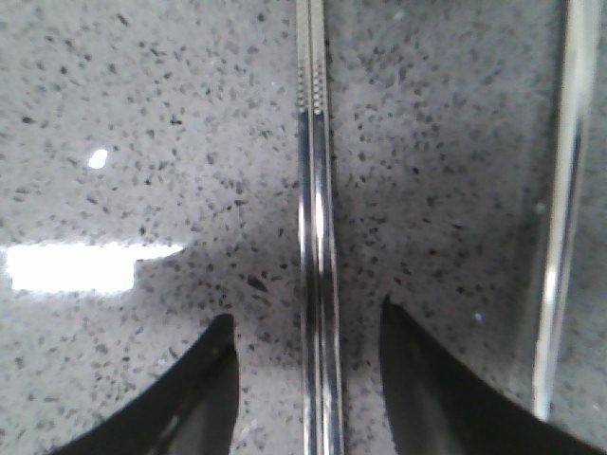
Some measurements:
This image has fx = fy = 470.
- point (405, 250) distance to camera: 139 mm.
- point-to-point distance point (422, 380)–point (235, 126): 84 mm.
- which farther point (422, 380) vs point (219, 84): Point (219, 84).
- lens-to-point (24, 367) distance: 140 mm.
- point (377, 258) depth (from camera): 139 mm.
- distance camera to point (235, 126): 132 mm.
- range to point (112, 112): 130 mm.
